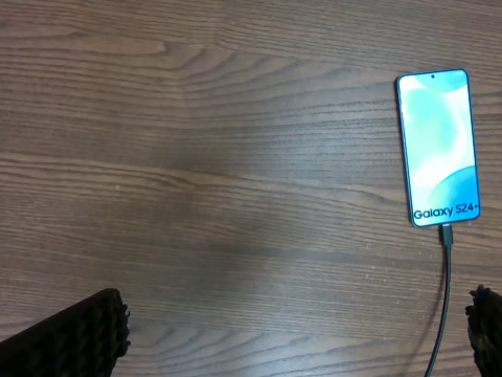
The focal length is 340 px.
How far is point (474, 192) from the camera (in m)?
0.35
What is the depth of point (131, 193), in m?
0.34
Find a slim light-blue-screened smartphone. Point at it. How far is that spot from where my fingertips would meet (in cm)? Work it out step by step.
Where the fingertips would meet: pixel (285, 309), depth ≈ 9.5 cm
Slim light-blue-screened smartphone: pixel (433, 92), depth ≈ 34.4 cm
Forward = object depth − fingertip depth = 34.4 − 9.5 = 24.9 cm
Right of the fingertips ≈ 14.8 cm
Down from the fingertips ≈ -13.2 cm
Straight-line distance = √(forward² + right² + down²) = √(24.9² + 14.8² + (-13.2)²) = 31.8 cm
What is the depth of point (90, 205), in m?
0.34
